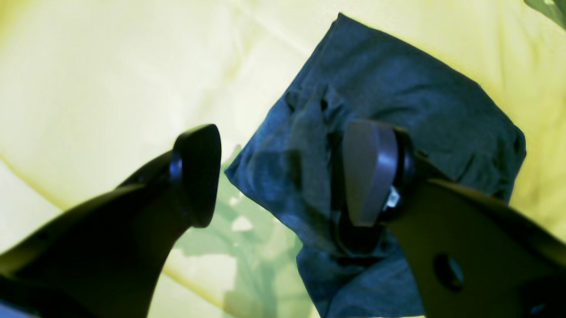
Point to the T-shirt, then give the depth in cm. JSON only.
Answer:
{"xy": [397, 88], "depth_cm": 21.9}

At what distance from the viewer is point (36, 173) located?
19.8cm

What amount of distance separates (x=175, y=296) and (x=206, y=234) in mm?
57

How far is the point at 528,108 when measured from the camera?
25.4 cm

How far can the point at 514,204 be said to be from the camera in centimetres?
24.1

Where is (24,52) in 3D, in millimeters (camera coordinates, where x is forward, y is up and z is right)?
(208, 97, -233)

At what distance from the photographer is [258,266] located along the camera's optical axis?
0.692 ft

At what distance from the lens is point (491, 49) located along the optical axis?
0.847 feet

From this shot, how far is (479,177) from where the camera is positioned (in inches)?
8.36

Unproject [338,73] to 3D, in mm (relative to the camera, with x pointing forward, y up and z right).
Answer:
(231, 85, 49)

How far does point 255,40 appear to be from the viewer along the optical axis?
23.9 cm

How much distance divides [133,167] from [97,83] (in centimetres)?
8.2

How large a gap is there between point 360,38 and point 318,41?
0.136 ft

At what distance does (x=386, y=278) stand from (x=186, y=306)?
0.547ft

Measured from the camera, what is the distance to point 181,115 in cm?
22.1
